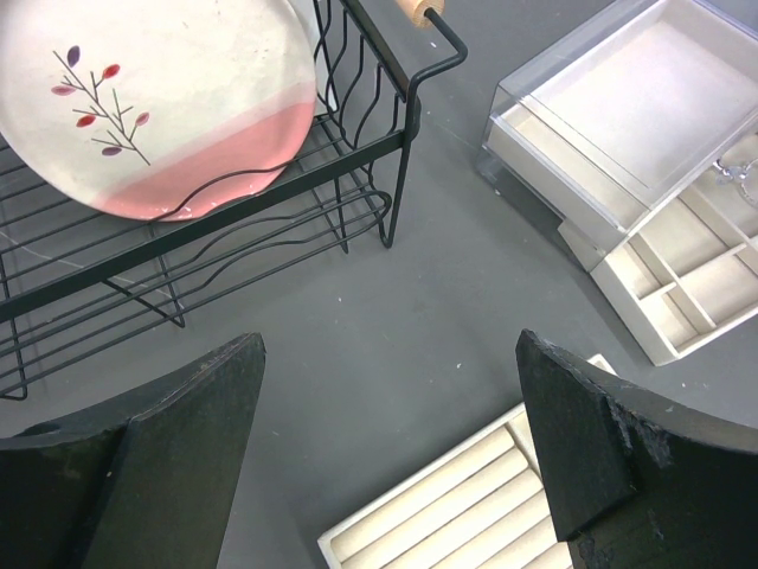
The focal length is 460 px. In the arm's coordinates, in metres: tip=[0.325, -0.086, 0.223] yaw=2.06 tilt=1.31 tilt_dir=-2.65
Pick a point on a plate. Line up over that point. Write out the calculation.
Plate: pixel (135, 101)
Spot straight below the gripper: (398, 431)
Offset right in the image ≈ -0.176 m
Offset up in the image ≈ 0.200 m
Image right, in the arm's axes = (cos(yaw), sin(yaw)) = (cos(2.06), sin(2.06)) = (-0.470, 0.883)
Image up, in the arm's axes = (-sin(yaw), cos(yaw)) = (-0.883, -0.470)
Move = offset right * image right + offset up * image up = -0.176 * (-0.470, 0.883) + 0.200 * (-0.883, -0.470) = (-0.094, -0.249) m
Goal = tip + move = (0.325, -0.086) + (-0.094, -0.249) = (0.231, -0.335) m
Length of the move = sqrt((-0.094)^2 + (-0.249)^2) = 0.266 m
Lined up already (within 0.02 m)? 0.266 >= 0.02, so no
